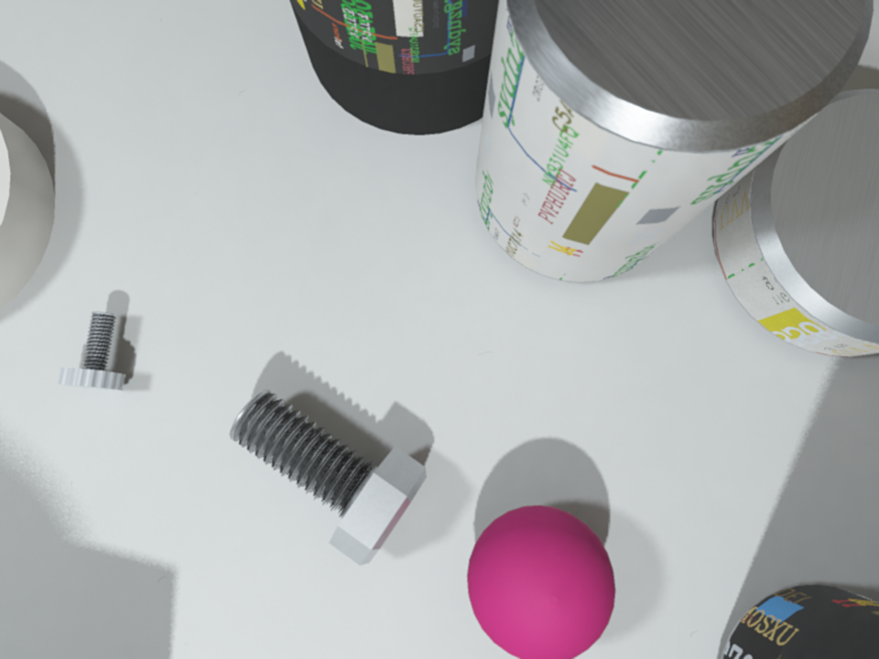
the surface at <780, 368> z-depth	21.7 centimetres
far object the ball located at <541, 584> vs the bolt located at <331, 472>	the bolt
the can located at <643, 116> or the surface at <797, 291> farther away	the surface at <797, 291>
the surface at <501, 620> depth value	16.7 centimetres
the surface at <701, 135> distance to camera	11.5 centimetres
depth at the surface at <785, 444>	21.2 centimetres
